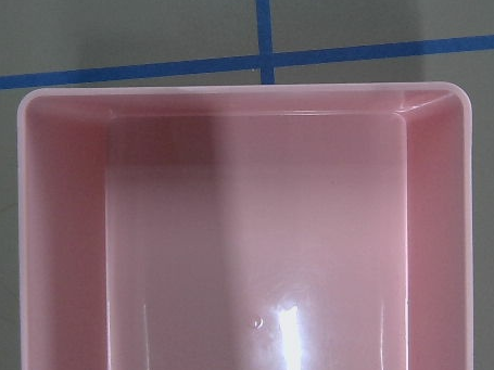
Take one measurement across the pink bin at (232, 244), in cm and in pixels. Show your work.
Real size ~ 24.4 cm
Edge pixels: (20, 243), (470, 243)
Size in the image = 470 - 20 = 450 px
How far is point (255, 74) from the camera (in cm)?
36.9
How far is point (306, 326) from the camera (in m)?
0.36
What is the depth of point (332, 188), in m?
0.36
